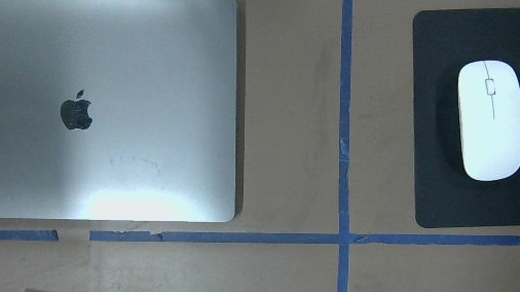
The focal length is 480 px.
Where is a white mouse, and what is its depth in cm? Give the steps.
Location: (491, 121)
Endpoints: (488, 60), (495, 180)
Span in the image = √((495 − 488)² + (180 − 60)²) = 120 px
True span ≈ 11.3 cm
Depth = focal length × true span / span in the image = 480 × 11.3 / 120 = 45.2 cm
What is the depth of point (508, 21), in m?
0.460
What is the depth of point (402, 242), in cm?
47.3
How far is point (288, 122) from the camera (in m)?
0.466
